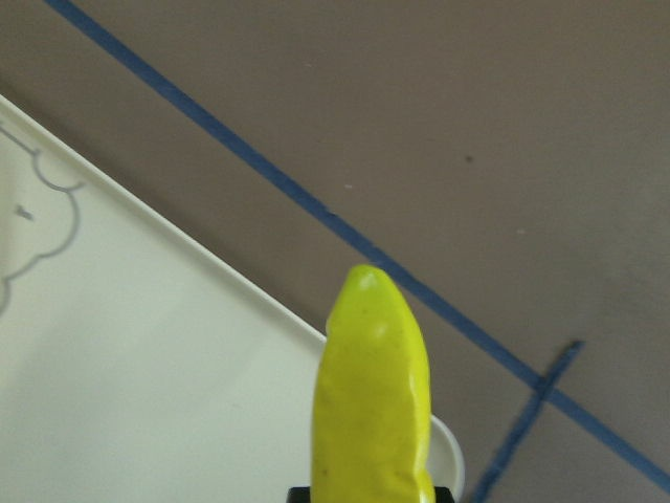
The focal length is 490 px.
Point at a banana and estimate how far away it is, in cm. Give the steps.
Pixel: (371, 414)
Endpoints: (316, 384), (428, 384)
Size in the image = 428 − 316 = 112 px
Real size ≈ 3.2 cm
Depth = focal length × real size / size in the image = 490 × 3.2 / 112 = 14.0 cm
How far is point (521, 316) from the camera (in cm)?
30.0
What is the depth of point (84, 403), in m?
0.263
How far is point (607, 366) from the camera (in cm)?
30.4
